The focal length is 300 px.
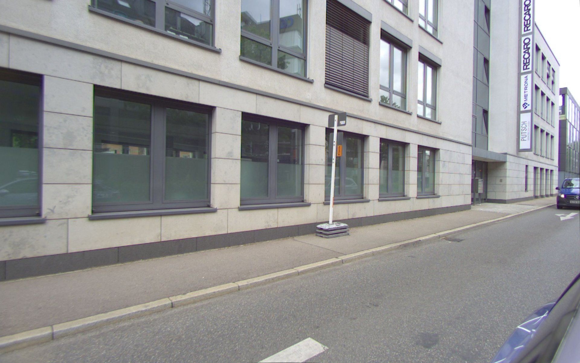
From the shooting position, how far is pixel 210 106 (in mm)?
6105

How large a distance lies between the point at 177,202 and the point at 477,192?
1845 cm

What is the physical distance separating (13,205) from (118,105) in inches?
130

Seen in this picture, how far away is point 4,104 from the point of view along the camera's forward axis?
6.95m

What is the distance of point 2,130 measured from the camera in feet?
13.7

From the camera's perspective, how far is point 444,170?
1327 centimetres

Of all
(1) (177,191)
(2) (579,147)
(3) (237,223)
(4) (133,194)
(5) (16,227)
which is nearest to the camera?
(5) (16,227)

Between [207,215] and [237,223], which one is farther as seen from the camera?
[237,223]

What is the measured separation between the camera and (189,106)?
19.3ft

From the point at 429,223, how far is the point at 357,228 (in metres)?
3.22

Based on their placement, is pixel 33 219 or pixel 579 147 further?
pixel 579 147

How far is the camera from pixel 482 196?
2031 centimetres

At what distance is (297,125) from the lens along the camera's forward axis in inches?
306

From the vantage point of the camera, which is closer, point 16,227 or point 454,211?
point 16,227

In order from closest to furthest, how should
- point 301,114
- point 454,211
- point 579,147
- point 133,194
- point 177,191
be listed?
point 133,194 → point 177,191 → point 301,114 → point 454,211 → point 579,147

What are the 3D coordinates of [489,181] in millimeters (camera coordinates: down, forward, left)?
(224, 20854, -14149)

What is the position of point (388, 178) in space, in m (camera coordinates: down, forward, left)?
(0.00, 10.68, -3.64)

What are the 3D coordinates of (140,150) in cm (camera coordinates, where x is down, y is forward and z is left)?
(-47, 534, 259)

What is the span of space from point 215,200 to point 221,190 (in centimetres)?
21

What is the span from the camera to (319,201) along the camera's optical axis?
26.4ft

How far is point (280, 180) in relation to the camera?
7.48 m

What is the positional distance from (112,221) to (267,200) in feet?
10.9

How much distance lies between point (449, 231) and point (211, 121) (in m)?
7.42
